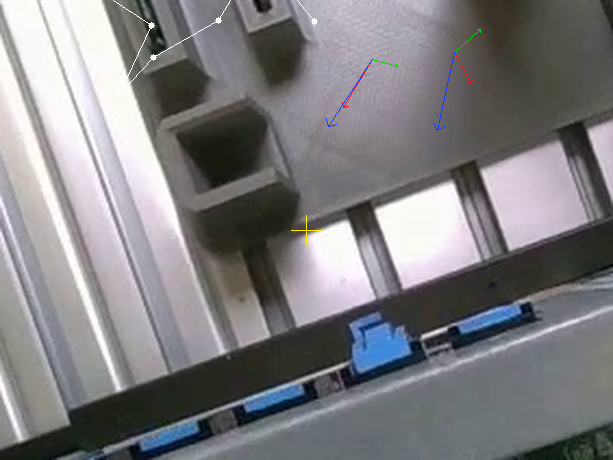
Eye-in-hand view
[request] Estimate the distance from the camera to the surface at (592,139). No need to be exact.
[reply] 29 centimeters
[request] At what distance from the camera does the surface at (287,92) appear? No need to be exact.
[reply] 30 centimeters
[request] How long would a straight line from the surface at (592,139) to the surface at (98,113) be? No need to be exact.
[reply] 18 centimeters
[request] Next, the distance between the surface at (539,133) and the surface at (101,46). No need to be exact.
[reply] 16 centimeters
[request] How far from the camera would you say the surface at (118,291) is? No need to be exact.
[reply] 31 centimeters
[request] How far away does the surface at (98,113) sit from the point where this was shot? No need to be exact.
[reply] 32 centimeters
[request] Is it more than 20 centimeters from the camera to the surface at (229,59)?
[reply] Yes
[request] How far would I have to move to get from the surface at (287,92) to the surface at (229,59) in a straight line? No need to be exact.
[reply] 2 centimeters
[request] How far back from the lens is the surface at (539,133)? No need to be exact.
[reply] 29 centimeters
